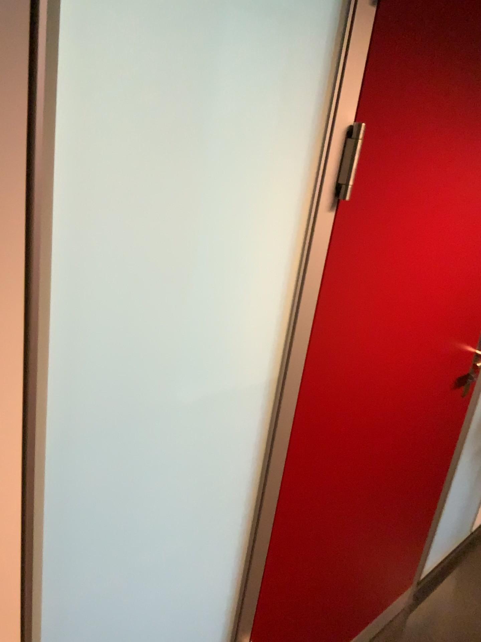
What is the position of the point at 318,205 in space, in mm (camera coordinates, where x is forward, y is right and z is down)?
(888, 130, -179)

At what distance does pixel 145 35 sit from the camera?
0.59 meters

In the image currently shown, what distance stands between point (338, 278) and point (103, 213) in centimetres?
51

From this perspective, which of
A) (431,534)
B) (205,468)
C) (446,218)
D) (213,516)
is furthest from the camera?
(431,534)

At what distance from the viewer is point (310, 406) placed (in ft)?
3.54

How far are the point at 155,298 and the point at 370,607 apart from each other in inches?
60.5

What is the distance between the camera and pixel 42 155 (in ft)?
1.78

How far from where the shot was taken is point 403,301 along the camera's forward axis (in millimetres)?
1214

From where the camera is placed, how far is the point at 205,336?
82cm

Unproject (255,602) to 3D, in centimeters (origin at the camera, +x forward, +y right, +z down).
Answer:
(119, 4, 64)

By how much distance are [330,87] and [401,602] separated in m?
1.84

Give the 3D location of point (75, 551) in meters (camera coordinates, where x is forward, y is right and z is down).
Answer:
(0.77, -0.24, 0.34)

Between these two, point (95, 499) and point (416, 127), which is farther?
point (416, 127)

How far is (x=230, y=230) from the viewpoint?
78cm

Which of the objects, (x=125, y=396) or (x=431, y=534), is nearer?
(x=125, y=396)

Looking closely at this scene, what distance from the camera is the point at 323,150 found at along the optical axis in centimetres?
85

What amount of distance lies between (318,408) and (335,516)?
40 centimetres

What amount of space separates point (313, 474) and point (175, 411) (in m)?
0.49

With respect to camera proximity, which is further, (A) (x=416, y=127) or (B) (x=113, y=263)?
(A) (x=416, y=127)

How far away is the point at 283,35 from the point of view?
72 cm

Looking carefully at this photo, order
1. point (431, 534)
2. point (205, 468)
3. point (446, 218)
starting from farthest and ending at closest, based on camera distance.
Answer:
point (431, 534) > point (446, 218) > point (205, 468)

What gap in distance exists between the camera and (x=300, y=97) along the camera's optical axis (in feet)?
2.58

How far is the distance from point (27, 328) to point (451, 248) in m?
1.02
